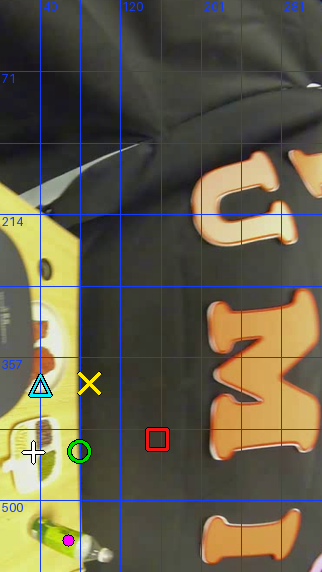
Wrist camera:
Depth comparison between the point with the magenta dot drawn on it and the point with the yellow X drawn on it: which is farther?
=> I'd go with the point with the yellow X drawn on it.
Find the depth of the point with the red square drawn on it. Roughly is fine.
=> I'd say 59cm.
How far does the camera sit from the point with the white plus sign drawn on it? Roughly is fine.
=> I'd estimate 44cm.
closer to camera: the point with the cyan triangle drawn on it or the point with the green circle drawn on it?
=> the point with the cyan triangle drawn on it
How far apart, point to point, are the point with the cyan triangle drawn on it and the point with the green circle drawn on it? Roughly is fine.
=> Roughly 27cm.
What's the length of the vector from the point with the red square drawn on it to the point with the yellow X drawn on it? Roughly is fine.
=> approx 27cm
